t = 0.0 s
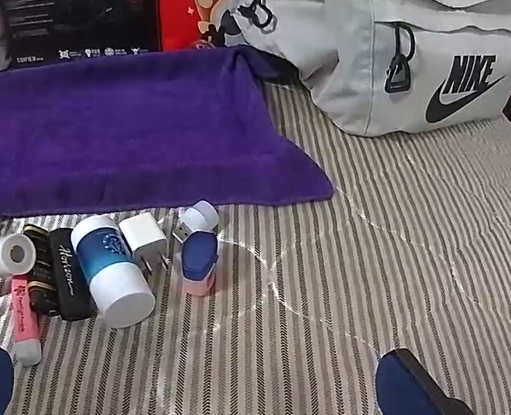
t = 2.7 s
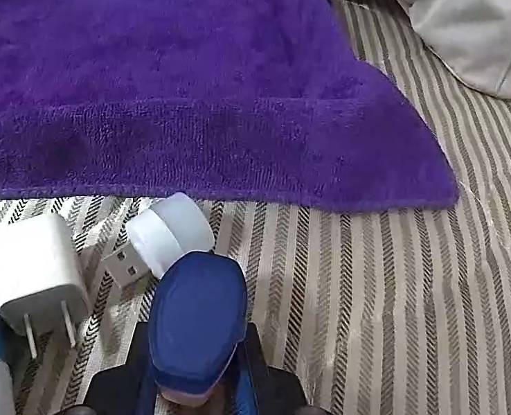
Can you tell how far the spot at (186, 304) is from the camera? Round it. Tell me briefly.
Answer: About 0.10 m from the camera.
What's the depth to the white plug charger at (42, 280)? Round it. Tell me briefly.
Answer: Depth: 0.11 m.
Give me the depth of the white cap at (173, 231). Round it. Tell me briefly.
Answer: The white cap at (173, 231) sits about 0.13 m away.
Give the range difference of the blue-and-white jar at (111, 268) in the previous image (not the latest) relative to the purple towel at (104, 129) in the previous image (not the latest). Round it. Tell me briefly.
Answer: Roughly -0.15 m.
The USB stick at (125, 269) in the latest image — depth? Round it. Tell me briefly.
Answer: Around 0.14 m.
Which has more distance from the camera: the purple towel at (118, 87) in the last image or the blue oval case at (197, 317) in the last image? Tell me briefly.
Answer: Probably the purple towel.
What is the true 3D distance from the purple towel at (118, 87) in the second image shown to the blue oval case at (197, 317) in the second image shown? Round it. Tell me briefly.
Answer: About 0.14 m.
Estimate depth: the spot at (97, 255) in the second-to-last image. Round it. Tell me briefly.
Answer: Around 0.26 m.
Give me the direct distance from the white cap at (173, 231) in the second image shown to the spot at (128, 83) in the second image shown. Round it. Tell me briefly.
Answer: Around 0.11 m.
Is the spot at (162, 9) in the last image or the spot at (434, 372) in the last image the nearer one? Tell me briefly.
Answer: It's the spot at (434, 372) in the last image.
